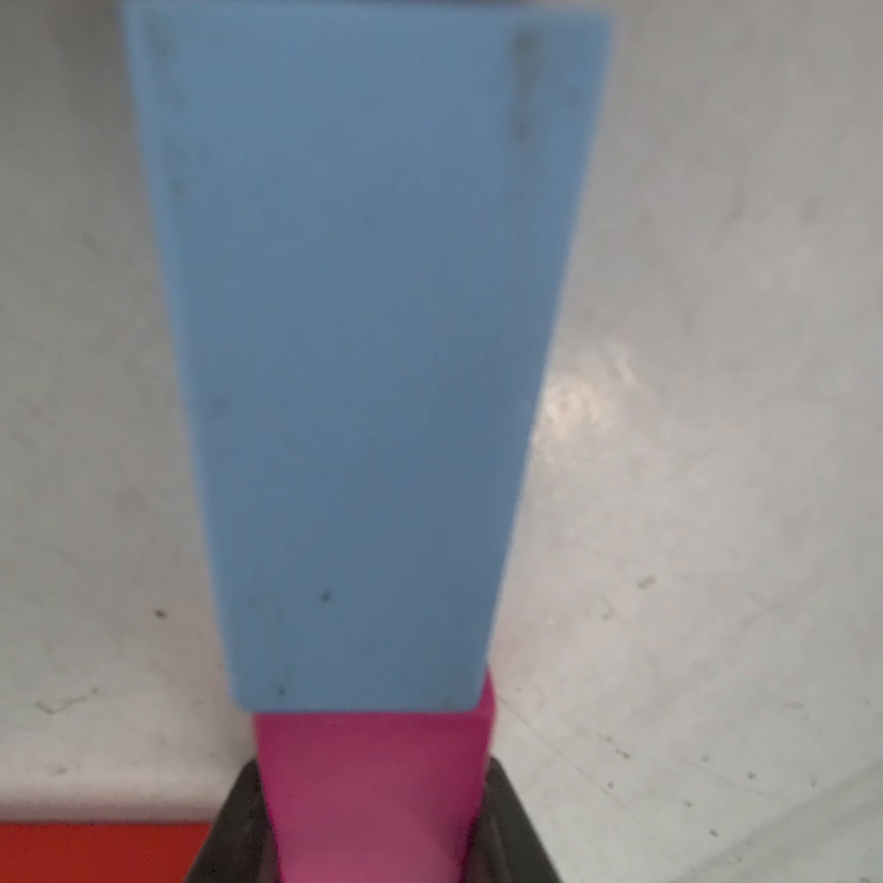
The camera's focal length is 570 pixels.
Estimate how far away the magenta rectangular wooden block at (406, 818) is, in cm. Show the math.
Actual span ≈ 2.8 cm
Opposite edges: (276, 841), (479, 806)
Span in pixels = sqrt((479 - 276)^2 + (841 - 806)^2) = 206 px
Distance = focal length * actual span / span in pixels = 570 * 2.8 / 206 = 7.7 cm
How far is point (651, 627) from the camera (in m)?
0.081
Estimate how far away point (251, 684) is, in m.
0.061
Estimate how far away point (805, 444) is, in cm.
6.6
